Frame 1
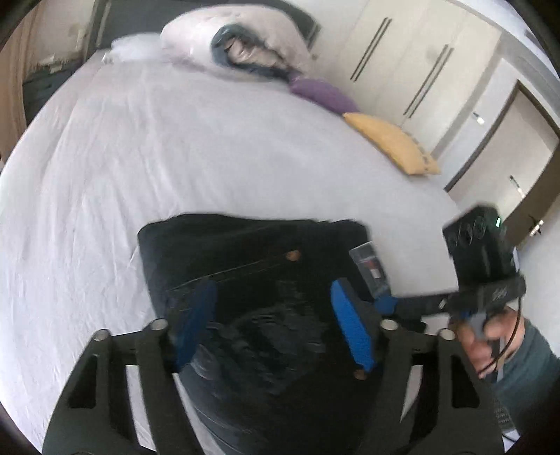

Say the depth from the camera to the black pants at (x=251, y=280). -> Approx. 18 centimeters.
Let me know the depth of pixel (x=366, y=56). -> Approx. 184 centimeters.
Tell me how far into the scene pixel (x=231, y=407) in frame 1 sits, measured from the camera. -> Approx. 11 centimeters.
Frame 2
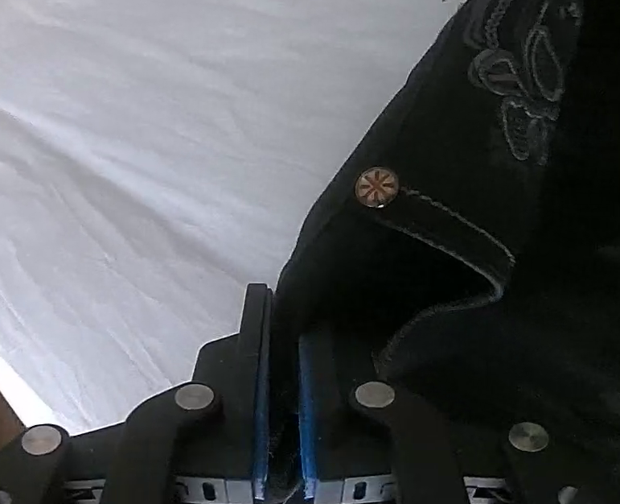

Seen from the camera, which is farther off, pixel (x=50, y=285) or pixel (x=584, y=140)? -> Pixel (x=50, y=285).
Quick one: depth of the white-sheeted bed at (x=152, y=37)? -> Approx. 35 centimeters.
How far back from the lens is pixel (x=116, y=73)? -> Approx. 36 centimeters.
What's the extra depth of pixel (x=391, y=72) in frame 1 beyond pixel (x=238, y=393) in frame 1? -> Approx. 165 centimeters.
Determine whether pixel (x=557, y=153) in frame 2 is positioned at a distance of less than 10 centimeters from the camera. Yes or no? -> No.
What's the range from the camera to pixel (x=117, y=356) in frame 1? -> Approx. 5 centimeters.
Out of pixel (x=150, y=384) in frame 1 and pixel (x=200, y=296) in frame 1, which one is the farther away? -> Pixel (x=200, y=296) in frame 1.
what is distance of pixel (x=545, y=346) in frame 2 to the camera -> Approx. 21 centimeters.
